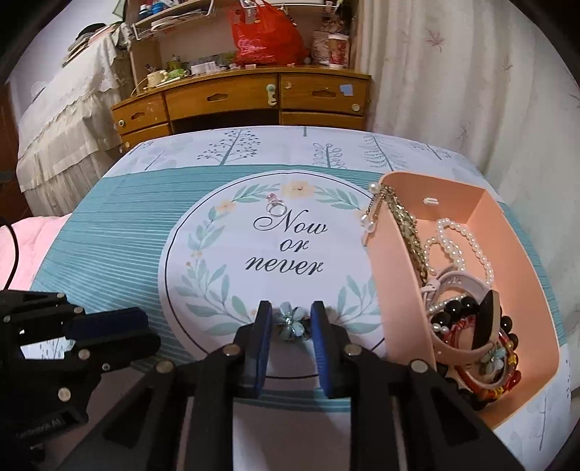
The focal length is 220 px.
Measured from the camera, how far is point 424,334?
0.245 ft

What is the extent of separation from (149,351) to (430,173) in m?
0.347

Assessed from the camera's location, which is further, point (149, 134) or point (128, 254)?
point (149, 134)

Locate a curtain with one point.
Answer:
(453, 73)

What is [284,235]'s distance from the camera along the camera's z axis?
0.171 m

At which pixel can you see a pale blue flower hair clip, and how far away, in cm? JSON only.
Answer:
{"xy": [290, 321], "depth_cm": 12.2}

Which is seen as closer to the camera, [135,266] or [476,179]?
[135,266]

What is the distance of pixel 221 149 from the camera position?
27.5cm

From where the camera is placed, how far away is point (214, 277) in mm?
146

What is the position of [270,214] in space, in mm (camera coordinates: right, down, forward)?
(-17, -30, 185)

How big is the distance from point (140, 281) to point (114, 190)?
19.1 cm

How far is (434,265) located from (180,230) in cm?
21.2

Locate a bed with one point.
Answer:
[65,120]

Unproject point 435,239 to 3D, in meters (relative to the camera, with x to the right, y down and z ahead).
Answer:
(0.125, -0.009, 0.162)

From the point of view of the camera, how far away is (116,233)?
0.578 ft

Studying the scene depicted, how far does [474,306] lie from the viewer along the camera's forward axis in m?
0.110

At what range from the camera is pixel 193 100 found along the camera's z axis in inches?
27.17

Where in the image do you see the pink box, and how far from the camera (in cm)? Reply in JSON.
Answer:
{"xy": [464, 214], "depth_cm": 16.9}

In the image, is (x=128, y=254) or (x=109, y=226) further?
(x=109, y=226)

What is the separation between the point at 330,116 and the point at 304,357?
87.8 centimetres

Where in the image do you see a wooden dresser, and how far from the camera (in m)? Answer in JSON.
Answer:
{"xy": [254, 98], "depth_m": 0.702}

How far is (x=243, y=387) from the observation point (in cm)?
6.5
